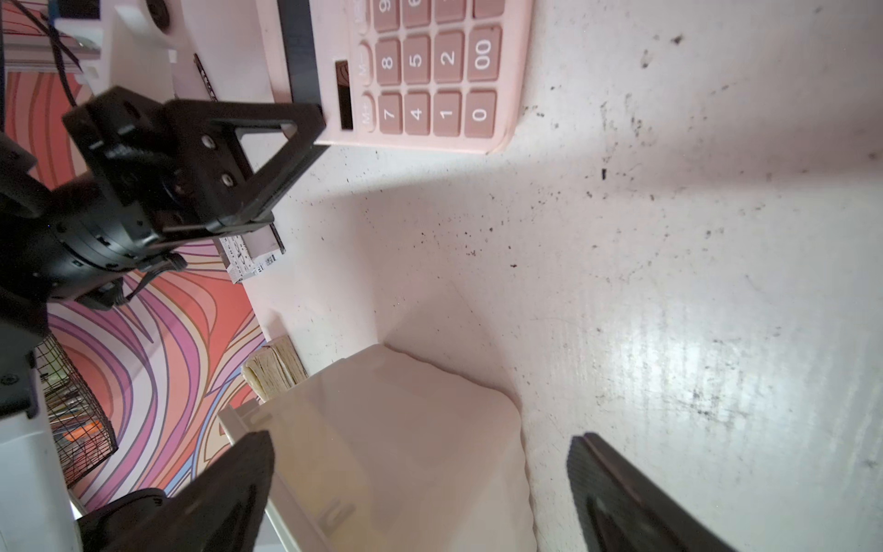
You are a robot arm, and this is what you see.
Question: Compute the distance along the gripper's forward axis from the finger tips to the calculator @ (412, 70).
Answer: around 11.5 cm

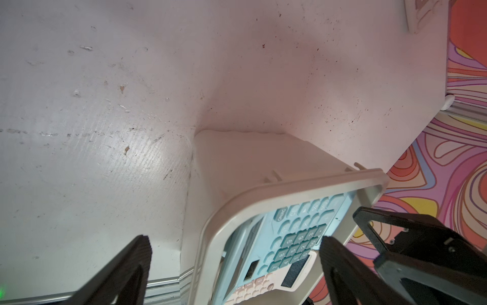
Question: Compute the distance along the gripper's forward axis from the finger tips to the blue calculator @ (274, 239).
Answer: around 4.6 cm

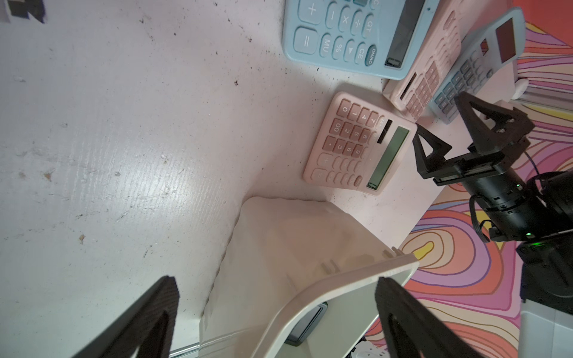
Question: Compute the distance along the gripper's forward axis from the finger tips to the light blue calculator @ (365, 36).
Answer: around 17.1 cm

